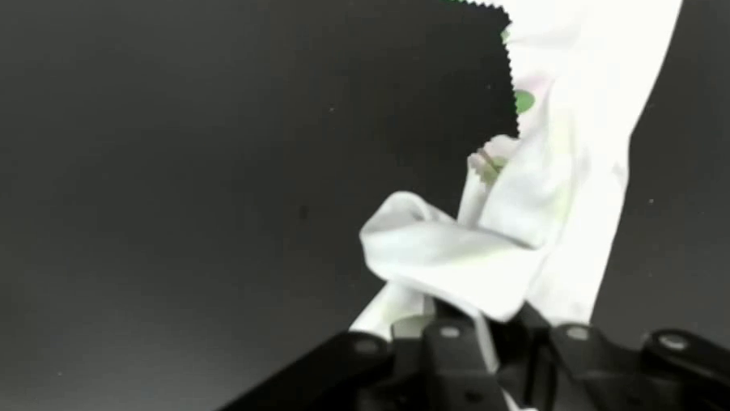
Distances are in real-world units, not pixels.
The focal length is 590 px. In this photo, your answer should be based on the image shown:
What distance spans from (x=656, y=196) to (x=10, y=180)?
31.3 centimetres

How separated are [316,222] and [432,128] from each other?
0.073 metres

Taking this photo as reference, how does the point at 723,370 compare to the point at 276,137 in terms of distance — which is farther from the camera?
the point at 276,137

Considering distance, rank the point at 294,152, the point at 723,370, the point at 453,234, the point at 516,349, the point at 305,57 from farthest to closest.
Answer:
the point at 294,152, the point at 305,57, the point at 453,234, the point at 516,349, the point at 723,370

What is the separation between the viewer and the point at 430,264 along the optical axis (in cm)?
15.0

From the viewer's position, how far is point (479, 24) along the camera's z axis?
233mm

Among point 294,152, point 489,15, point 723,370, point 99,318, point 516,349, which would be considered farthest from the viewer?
point 99,318

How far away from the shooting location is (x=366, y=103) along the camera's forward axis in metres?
0.255

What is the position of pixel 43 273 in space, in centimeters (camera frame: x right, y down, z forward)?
(-18.3, 3.9, 33.6)

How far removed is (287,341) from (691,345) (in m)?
0.234

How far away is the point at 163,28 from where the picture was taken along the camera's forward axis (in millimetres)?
259

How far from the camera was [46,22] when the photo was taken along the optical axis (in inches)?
10.58

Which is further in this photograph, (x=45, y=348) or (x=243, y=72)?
(x=45, y=348)

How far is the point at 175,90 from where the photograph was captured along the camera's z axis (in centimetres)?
27.0

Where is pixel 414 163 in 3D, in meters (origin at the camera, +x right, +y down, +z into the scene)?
(0.022, -0.018, 0.263)

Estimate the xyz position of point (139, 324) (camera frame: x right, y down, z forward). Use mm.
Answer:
(-130, 68, 338)

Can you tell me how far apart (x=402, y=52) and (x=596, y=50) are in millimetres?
90

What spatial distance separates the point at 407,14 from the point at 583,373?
17.0 cm

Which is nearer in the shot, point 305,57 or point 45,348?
point 305,57

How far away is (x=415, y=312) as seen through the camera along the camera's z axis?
156mm

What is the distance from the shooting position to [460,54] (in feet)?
0.784

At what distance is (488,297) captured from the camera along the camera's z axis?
0.142m

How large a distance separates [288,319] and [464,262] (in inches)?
7.30
